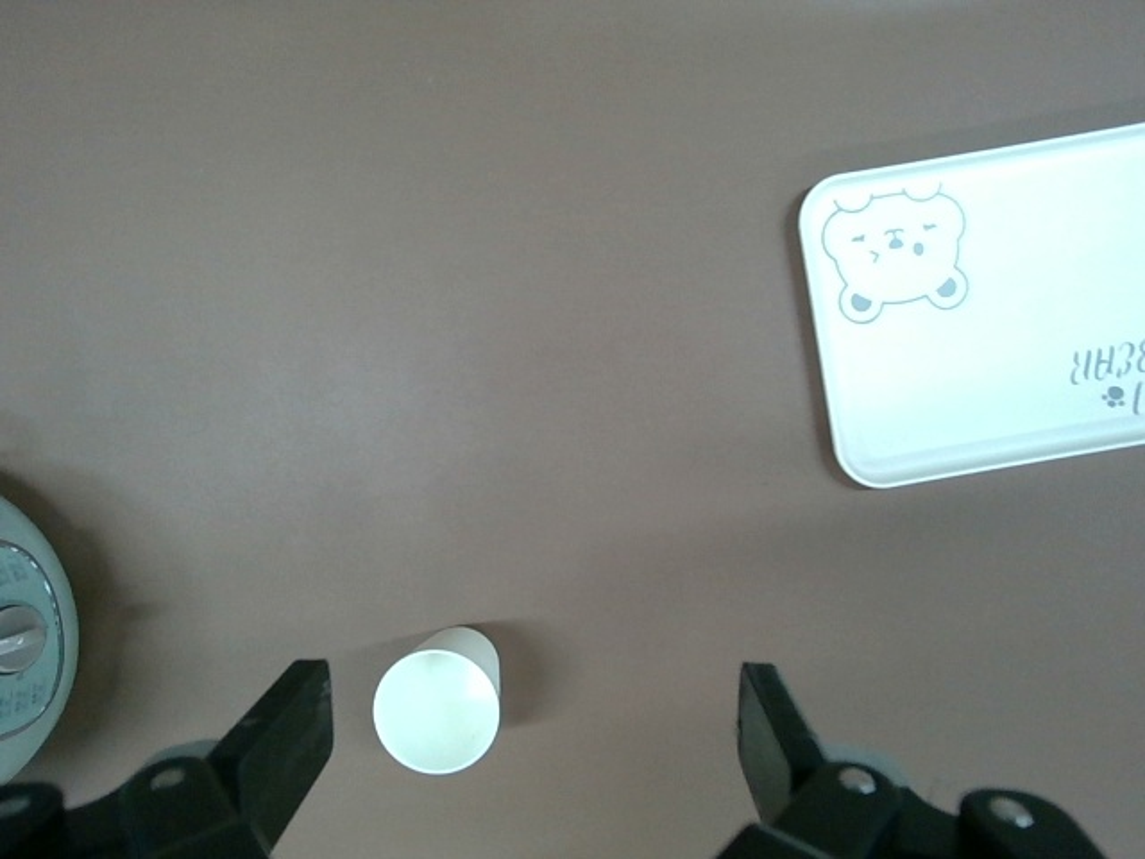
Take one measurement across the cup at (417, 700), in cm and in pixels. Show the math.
True span ~ 7.8 cm
Opposite edges: (373, 700), (500, 700)
Span in pixels = 500 - 373 = 127 px
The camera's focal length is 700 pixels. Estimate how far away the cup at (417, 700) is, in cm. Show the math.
Depth = focal length * true span / span in pixels = 700 * 7.8 / 127 = 43.0 cm
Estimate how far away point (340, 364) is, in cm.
49.6
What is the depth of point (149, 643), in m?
0.502
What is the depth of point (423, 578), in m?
0.500
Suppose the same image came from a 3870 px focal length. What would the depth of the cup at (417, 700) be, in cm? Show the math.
Depth = focal length * true span / span in pixels = 3870 * 7.8 / 127 = 237.7 cm
